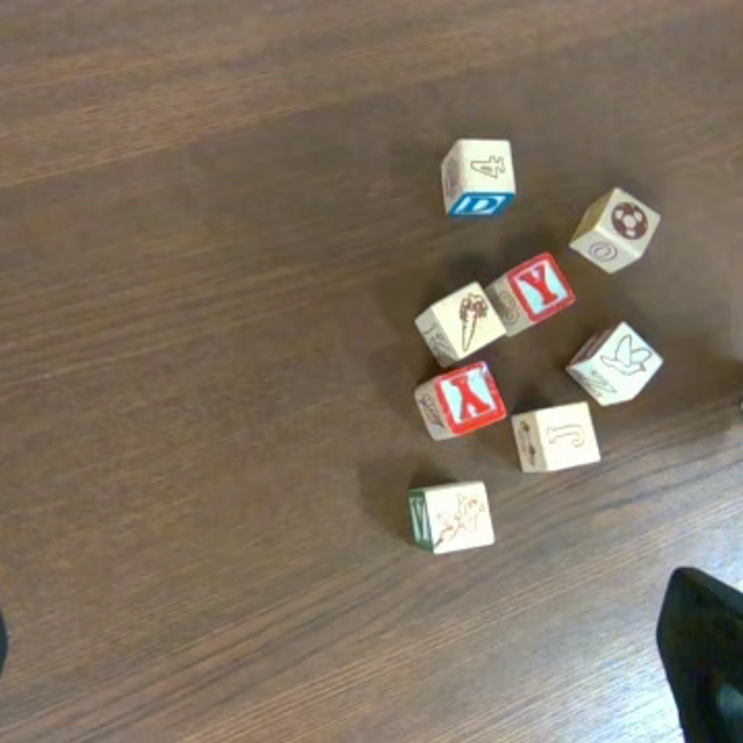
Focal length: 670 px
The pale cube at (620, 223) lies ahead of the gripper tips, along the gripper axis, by 29.2 centimeters.
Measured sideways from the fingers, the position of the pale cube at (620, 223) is 15.4 centimeters to the right.
